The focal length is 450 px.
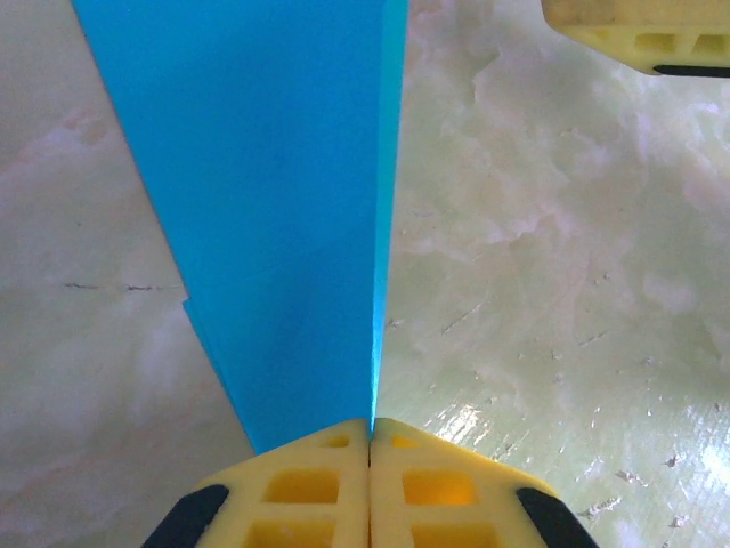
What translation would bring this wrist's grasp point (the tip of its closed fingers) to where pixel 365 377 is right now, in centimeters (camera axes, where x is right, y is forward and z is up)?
(-0.1, 2.0, 0.3)

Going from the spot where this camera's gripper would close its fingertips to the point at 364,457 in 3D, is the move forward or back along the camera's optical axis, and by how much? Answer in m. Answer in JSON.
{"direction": "back", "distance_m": 0.022}

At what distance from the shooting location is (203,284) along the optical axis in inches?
4.26

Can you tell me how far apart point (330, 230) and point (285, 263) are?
0.052ft

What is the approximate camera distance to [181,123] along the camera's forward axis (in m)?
0.12

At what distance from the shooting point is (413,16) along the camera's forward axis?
0.501 feet

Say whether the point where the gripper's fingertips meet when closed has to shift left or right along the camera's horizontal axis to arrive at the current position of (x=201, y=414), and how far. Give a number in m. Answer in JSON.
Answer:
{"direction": "left", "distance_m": 0.038}

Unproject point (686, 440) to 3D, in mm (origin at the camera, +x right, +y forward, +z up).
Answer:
(108, 149, -56)

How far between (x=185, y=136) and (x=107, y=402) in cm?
6.6

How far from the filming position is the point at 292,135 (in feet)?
0.41

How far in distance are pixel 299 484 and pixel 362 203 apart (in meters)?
0.08

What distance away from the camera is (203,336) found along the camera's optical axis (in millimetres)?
106

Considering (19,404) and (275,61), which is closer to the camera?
(19,404)

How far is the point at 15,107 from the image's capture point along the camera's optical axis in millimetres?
104

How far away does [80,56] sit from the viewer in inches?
4.39

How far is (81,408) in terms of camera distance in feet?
0.31

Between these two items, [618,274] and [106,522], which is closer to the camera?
[106,522]

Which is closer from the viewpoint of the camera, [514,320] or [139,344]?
[139,344]

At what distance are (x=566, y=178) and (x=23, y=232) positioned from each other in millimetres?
161

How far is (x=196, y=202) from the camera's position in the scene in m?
0.11

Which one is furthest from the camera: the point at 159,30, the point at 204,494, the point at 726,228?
the point at 726,228

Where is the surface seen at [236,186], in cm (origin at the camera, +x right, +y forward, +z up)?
(-3.3, 11.6, 2.3)

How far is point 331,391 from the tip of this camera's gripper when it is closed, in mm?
19

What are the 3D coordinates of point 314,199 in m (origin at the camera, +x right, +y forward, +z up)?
(-0.014, 0.123, 0.020)

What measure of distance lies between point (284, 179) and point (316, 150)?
0.01m

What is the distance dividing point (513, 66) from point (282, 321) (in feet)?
0.42

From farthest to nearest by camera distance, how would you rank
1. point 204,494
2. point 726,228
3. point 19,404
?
1. point 726,228
2. point 19,404
3. point 204,494
